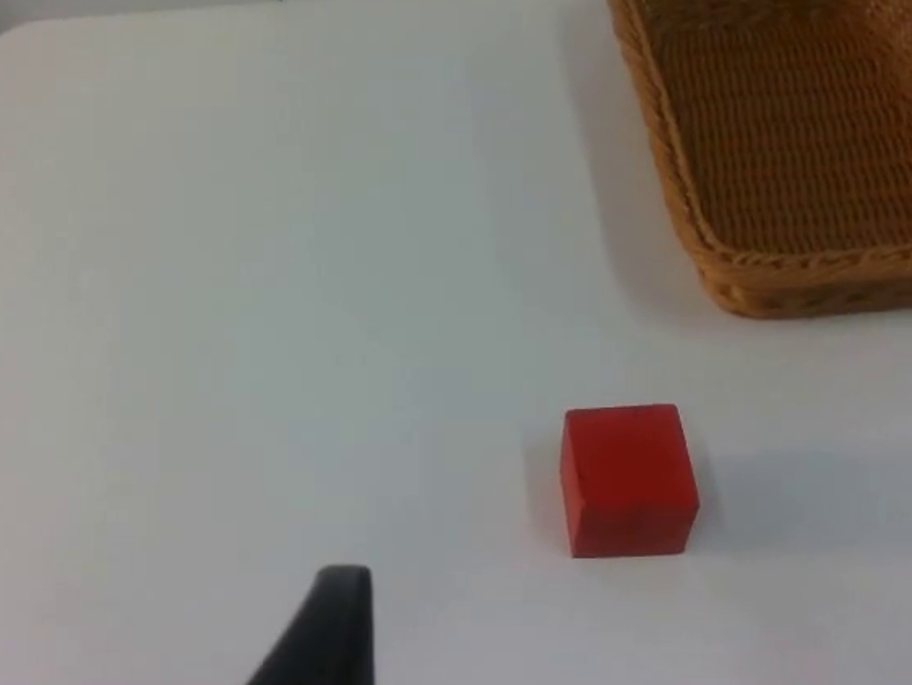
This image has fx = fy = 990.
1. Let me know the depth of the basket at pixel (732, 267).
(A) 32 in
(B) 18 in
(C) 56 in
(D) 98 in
B
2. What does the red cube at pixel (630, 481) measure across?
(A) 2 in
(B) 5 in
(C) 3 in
A
